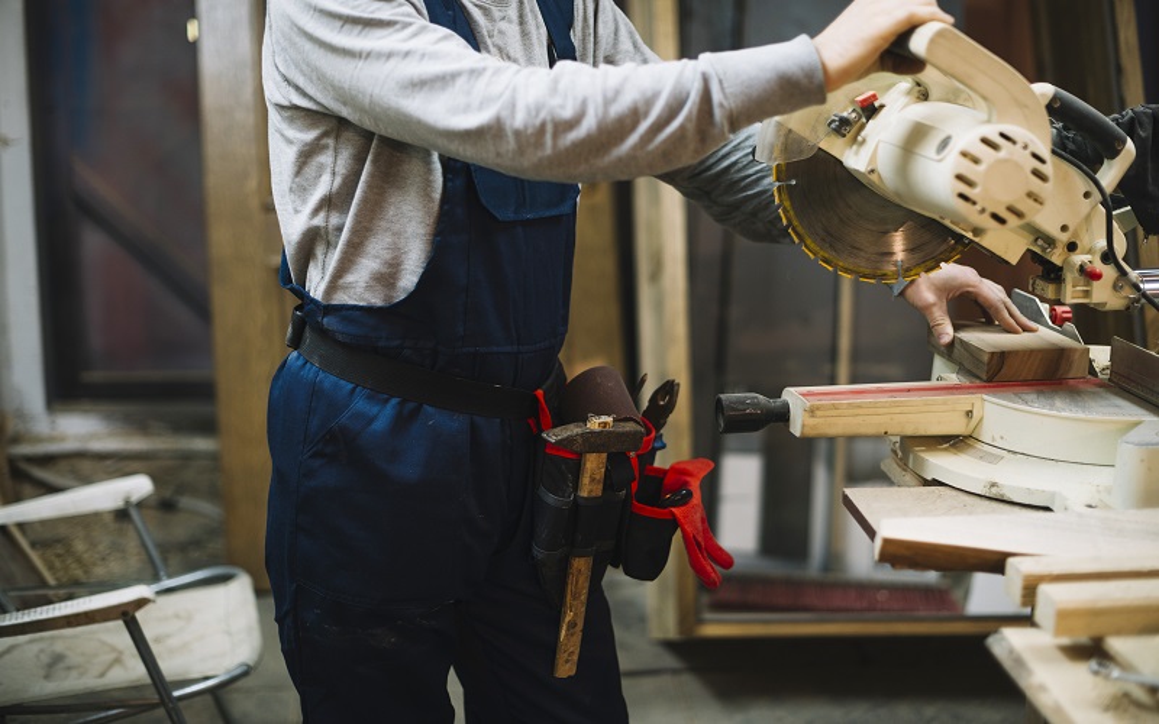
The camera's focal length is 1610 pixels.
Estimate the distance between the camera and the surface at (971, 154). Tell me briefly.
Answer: Maybe 1.65 meters.
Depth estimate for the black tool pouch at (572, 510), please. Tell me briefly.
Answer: I'd say 1.88 meters.
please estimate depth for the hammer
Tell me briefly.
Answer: I'd say 1.88 meters.
